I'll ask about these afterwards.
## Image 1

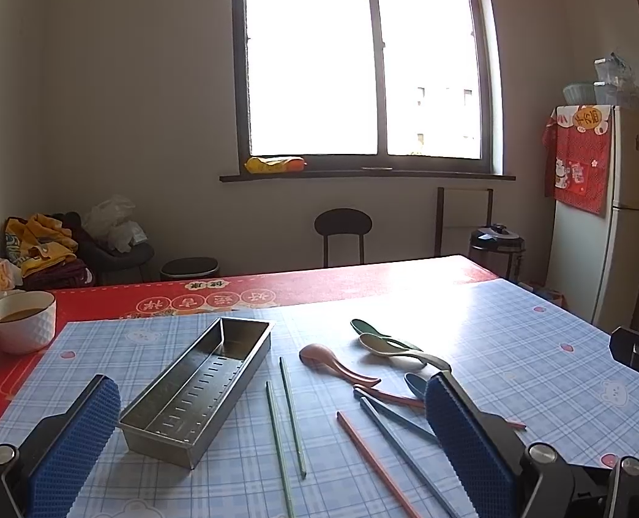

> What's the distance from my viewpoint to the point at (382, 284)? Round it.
84 centimeters
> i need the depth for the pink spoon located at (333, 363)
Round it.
51 centimeters
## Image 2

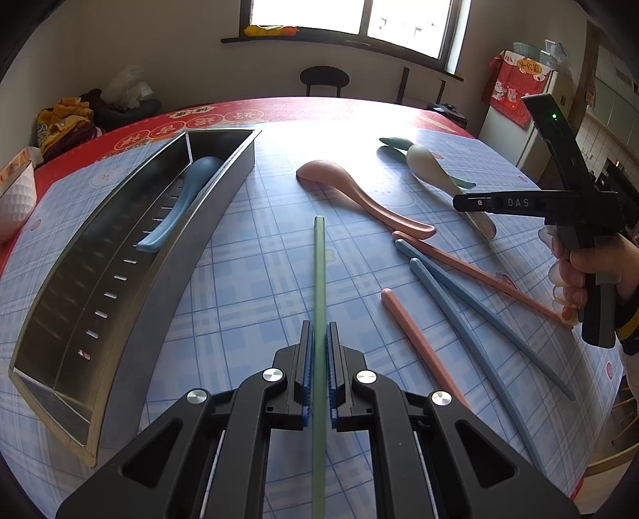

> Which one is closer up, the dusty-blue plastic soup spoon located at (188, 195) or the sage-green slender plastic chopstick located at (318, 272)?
The sage-green slender plastic chopstick
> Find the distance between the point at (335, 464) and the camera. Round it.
9 centimeters
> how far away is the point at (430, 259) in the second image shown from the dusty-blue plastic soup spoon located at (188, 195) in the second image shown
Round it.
21 centimeters
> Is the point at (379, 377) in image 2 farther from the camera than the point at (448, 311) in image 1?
No
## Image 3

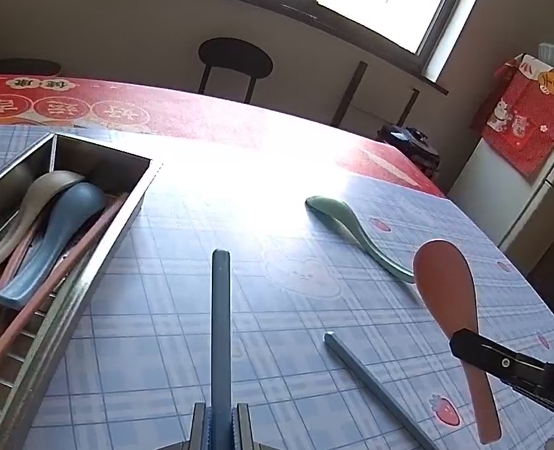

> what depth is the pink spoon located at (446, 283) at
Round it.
23 centimeters
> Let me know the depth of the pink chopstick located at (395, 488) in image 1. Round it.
30 centimeters
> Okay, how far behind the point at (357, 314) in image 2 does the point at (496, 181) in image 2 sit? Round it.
18 centimeters
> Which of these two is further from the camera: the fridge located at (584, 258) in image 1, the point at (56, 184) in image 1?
The fridge located at (584, 258) in image 1
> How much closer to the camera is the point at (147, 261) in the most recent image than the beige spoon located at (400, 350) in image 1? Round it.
28 centimeters
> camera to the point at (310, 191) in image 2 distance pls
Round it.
22 centimeters
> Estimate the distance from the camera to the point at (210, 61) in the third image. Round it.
124 centimeters
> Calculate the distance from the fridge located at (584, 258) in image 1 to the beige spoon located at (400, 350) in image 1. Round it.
174 centimeters
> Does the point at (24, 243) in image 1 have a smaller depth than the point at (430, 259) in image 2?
No
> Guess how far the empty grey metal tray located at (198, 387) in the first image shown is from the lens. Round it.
45 centimeters
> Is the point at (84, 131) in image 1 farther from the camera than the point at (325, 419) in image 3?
Yes
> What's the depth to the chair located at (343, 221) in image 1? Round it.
161 centimeters
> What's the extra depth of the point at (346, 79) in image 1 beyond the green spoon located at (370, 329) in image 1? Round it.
108 centimeters
